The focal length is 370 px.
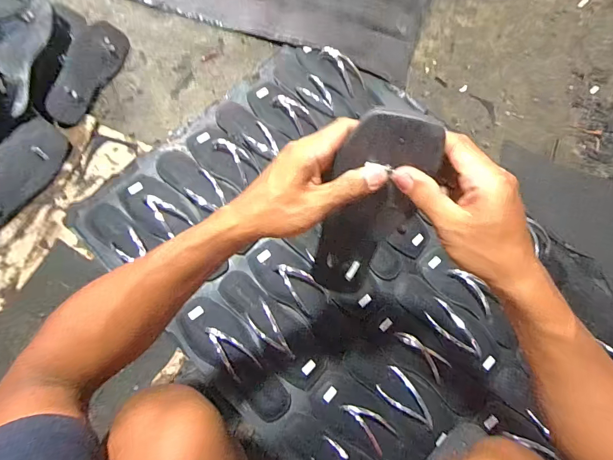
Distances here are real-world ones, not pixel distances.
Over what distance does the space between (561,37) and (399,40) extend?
40.9cm

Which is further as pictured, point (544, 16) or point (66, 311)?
point (544, 16)

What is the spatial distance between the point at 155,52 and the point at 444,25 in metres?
0.67

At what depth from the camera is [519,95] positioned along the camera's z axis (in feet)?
2.81

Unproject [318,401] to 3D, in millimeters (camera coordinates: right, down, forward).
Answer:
(22, 302, 651)

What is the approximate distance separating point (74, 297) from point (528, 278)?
38.1cm

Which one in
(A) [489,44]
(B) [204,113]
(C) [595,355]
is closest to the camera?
(C) [595,355]

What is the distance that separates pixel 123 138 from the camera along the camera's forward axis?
768 mm

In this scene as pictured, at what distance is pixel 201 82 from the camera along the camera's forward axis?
815 mm

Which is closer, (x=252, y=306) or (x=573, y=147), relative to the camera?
(x=252, y=306)

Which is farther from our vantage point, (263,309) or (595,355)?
(263,309)

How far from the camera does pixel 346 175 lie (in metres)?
0.31

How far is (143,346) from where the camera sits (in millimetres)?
348

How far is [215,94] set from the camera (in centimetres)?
80.8

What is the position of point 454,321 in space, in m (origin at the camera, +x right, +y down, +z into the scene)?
(0.279, 0.172, 0.693)

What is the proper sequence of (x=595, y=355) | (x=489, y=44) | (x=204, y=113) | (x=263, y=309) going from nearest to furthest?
(x=595, y=355), (x=263, y=309), (x=204, y=113), (x=489, y=44)

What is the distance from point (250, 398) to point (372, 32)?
2.678ft

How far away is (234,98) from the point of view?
0.80 m

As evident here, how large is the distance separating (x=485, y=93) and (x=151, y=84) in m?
0.75

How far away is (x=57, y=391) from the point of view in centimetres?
29.5

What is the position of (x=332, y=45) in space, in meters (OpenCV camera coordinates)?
(0.057, -0.401, 0.808)

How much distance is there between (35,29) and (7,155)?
0.24 meters

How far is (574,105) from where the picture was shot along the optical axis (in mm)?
877
